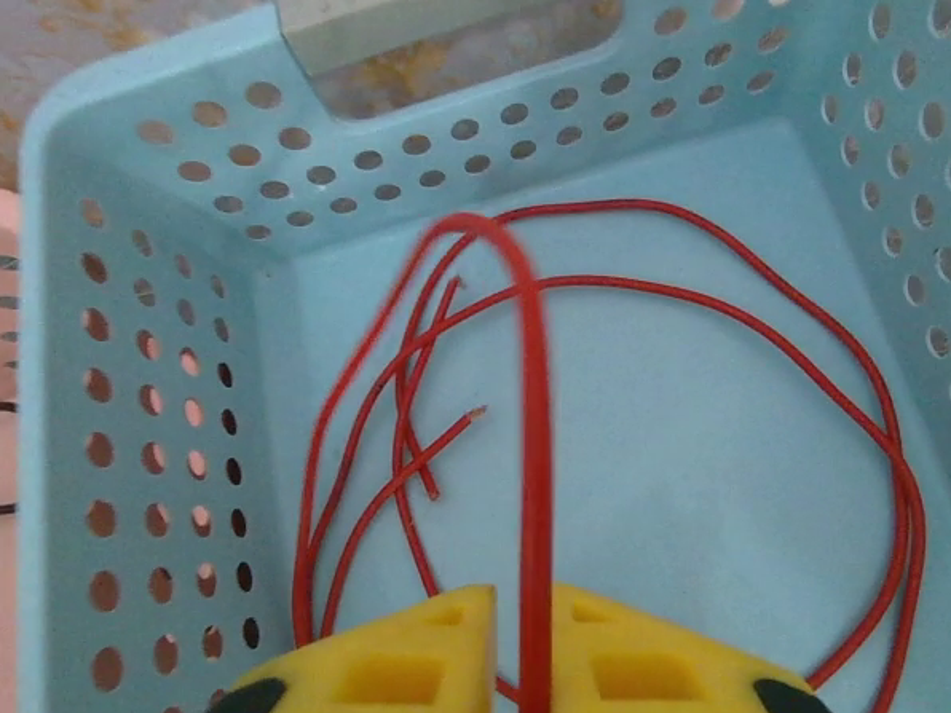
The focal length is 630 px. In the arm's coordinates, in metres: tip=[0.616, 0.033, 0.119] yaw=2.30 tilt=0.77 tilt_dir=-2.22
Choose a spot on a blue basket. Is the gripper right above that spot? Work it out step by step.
Blue basket: pixel (208, 278)
Where the gripper would land: (576, 590)
Gap right in the picture: about -0.106 m
Gap up in the picture: about 0.090 m
Picture right, in the arm's axes = (cos(yaw), sin(yaw)) = (cos(2.30), sin(2.30)) = (-0.666, 0.746)
Picture up, in the arm's axes = (-sin(yaw), cos(yaw)) = (-0.746, -0.666)
Move = gap right * picture right + gap up * picture up = -0.106 * (-0.666, 0.746) + 0.090 * (-0.746, -0.666) = (0.003, -0.139) m
Target = tip + move = (0.616, 0.033) + (0.003, -0.139) = (0.619, -0.106) m
Length of the move = sqrt(0.003^2 + (-0.139)^2) = 0.139 m
Lined up (within 0.02 m)? 0.139 >= 0.02, so no
